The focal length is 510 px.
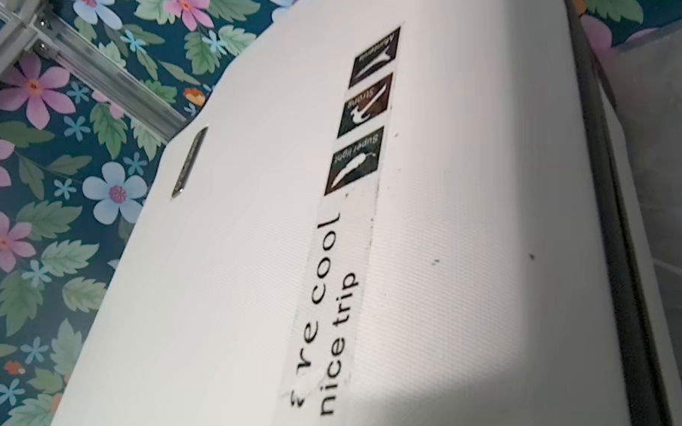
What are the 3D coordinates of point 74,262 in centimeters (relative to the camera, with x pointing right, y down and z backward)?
(-37.0, 6.7, -74.5)

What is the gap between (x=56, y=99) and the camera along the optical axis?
0.768 m

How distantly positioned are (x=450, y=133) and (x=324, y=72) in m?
0.111

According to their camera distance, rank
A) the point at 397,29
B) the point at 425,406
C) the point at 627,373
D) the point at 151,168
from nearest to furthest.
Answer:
the point at 425,406 < the point at 627,373 < the point at 397,29 < the point at 151,168

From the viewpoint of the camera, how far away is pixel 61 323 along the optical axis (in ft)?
2.370

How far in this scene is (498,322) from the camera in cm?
13.6

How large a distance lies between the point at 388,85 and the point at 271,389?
4.69 inches

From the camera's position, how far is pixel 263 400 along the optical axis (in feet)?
0.540

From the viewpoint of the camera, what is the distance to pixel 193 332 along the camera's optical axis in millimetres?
227

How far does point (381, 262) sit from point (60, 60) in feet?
2.511

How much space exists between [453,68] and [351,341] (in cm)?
10.5

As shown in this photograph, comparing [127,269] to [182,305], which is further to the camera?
[127,269]

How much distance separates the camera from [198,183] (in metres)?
0.327

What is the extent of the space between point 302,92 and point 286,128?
2.3cm

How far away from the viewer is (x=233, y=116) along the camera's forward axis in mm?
344

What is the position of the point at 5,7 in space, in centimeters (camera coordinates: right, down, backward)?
(-43.5, -25.0, -72.2)

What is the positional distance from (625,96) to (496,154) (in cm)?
30.9

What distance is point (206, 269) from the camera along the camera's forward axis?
252 mm

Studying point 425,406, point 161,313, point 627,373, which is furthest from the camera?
point 161,313

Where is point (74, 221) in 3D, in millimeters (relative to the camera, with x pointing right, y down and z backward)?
(-373, 13, -755)

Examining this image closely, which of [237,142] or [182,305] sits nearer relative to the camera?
[182,305]

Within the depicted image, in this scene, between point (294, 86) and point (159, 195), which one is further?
point (159, 195)

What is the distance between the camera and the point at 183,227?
307 millimetres
